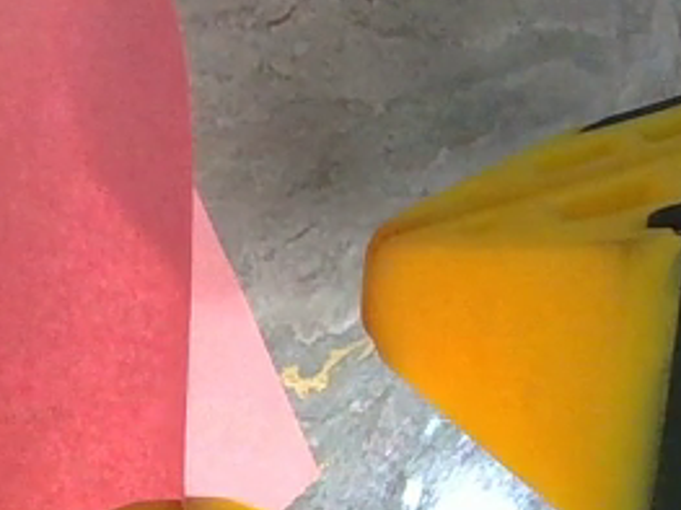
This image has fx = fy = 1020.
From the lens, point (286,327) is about 6.2 in away.
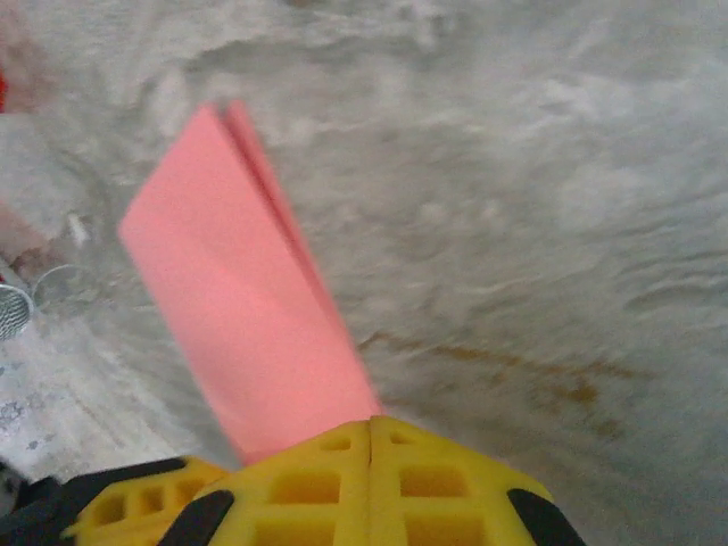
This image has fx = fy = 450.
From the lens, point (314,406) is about 5.1 in away.
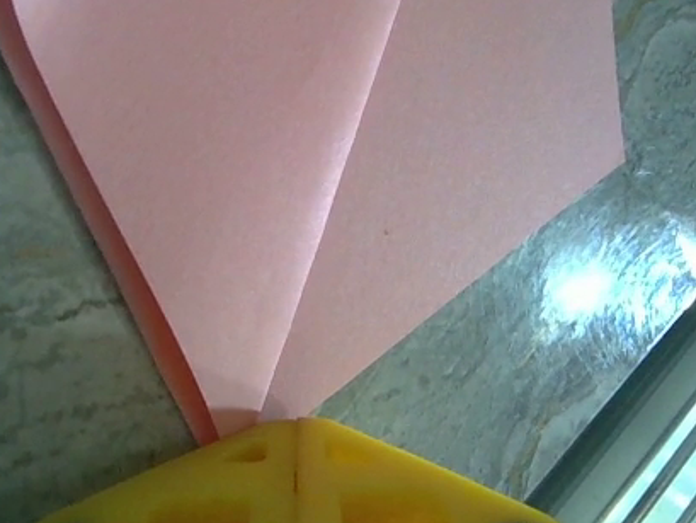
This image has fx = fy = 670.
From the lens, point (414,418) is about 4.5 in away.
